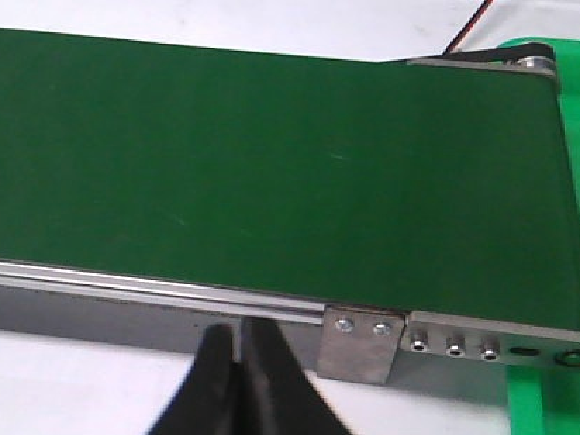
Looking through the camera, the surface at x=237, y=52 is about 37.4 centimetres away.
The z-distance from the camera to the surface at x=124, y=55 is 36.9 centimetres.
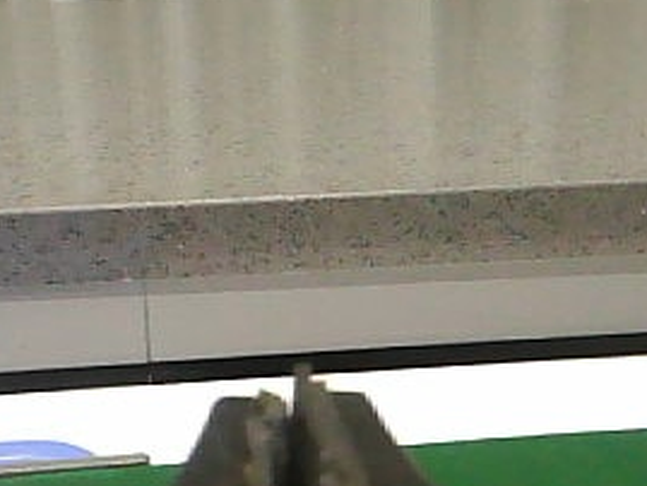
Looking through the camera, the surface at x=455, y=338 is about 60.5 centimetres away.
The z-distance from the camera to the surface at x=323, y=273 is 58.1 centimetres.
